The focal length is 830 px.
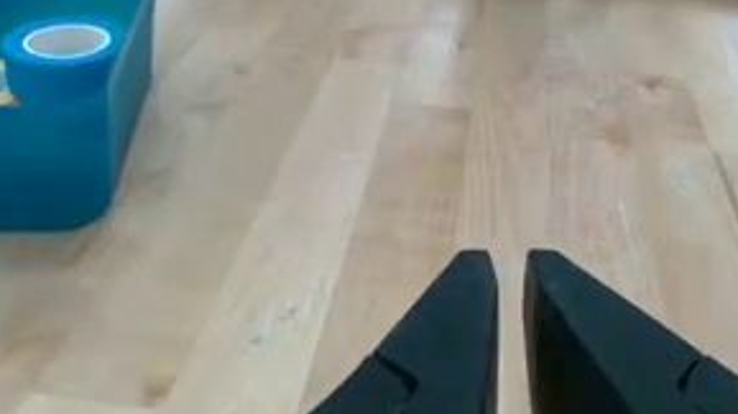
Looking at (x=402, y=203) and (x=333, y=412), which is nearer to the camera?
(x=333, y=412)

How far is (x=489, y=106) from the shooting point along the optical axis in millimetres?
488

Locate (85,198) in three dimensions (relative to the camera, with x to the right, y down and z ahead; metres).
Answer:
(-0.125, -0.005, 0.377)

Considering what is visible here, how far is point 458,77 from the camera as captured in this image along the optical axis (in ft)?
1.692

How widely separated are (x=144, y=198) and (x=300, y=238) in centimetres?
8.1

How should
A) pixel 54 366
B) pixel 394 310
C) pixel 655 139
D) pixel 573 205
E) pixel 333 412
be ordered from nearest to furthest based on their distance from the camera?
pixel 333 412 → pixel 54 366 → pixel 394 310 → pixel 573 205 → pixel 655 139

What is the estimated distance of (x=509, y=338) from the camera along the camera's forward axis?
0.329 m

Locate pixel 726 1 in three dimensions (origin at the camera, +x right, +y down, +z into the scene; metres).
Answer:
(0.294, -0.168, 0.647)

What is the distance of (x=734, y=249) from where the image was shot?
379 mm

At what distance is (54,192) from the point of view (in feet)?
1.207

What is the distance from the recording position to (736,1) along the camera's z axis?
64.8 centimetres

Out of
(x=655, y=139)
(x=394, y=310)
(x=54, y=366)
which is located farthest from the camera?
(x=655, y=139)

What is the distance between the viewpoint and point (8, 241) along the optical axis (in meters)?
0.372

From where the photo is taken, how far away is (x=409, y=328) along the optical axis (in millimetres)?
82

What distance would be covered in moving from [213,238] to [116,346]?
7.1 centimetres

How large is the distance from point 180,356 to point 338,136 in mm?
174

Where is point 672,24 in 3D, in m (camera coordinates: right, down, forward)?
(0.230, -0.138, 0.601)

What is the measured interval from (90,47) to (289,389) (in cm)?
22.5

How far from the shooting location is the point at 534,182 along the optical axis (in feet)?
1.378

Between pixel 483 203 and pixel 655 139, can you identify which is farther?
pixel 655 139

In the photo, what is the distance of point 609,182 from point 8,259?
0.284m

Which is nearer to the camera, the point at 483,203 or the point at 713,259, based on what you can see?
the point at 713,259

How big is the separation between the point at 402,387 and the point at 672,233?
348 millimetres
